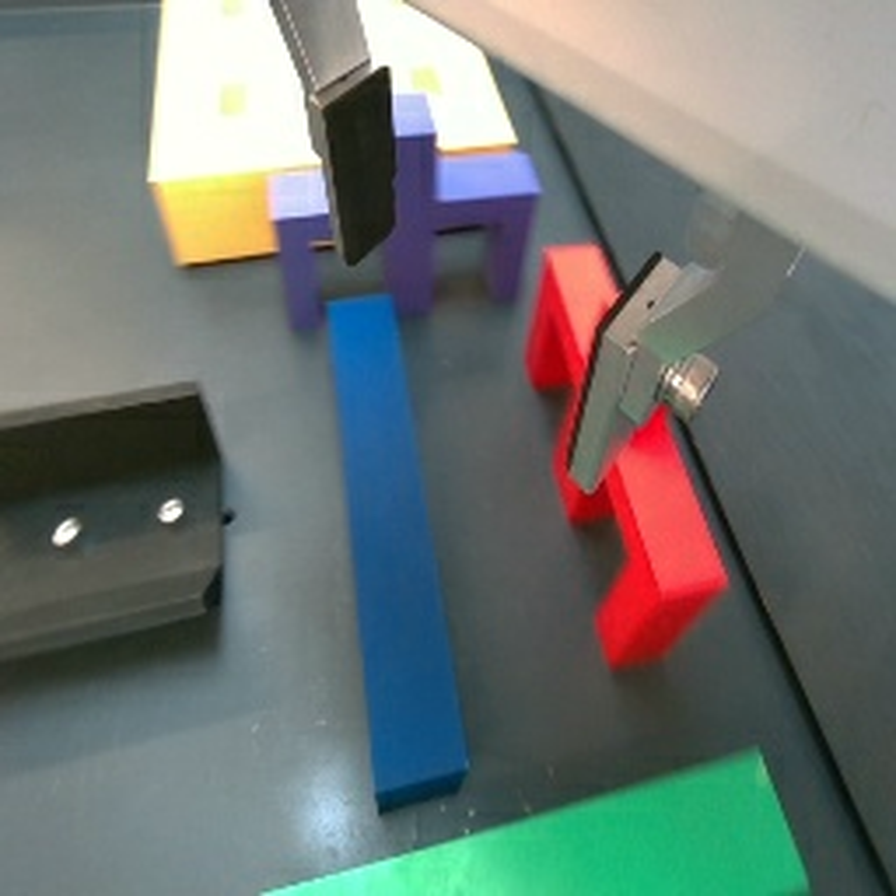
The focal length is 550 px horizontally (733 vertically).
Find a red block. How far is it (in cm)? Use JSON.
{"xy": [673, 572], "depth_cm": 22.2}
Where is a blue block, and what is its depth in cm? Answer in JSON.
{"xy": [418, 743], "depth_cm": 21.5}
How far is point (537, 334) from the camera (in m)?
0.328
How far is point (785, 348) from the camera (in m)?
0.298
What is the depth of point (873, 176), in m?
0.055
